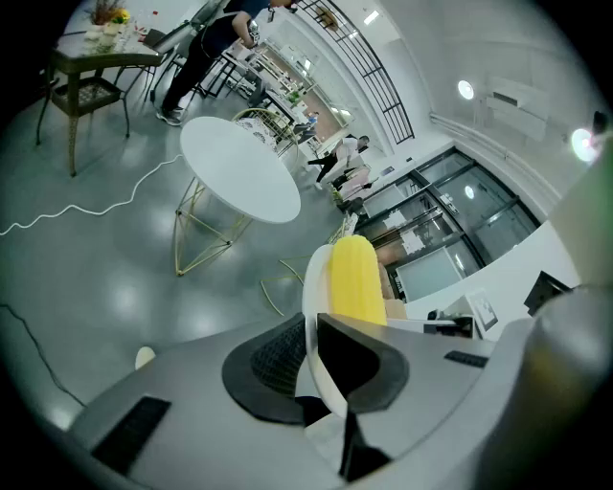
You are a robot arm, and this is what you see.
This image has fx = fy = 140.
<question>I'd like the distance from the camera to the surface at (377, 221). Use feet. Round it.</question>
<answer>approx. 13 feet</answer>
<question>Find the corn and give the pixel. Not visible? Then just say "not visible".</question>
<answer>(354, 280)</answer>
